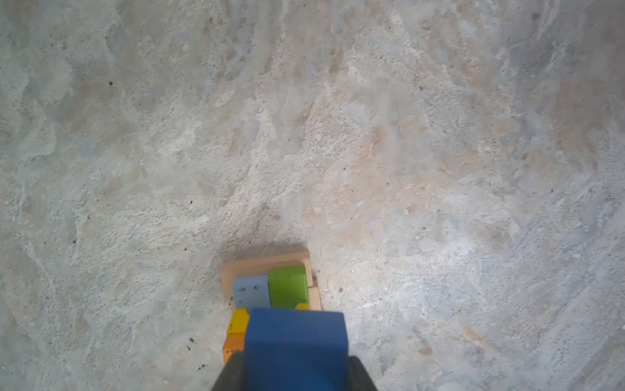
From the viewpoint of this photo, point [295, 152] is 23.8 centimetres away.
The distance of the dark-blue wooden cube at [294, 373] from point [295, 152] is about 17.3 centimetres.
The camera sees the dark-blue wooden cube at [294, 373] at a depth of 8.5 centimetres.
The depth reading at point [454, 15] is 22.6 centimetres.
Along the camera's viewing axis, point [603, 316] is 27.8 centimetres out.
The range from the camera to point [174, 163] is 23.4 centimetres.
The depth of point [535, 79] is 23.8 centimetres.
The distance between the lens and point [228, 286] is 24.0 centimetres.
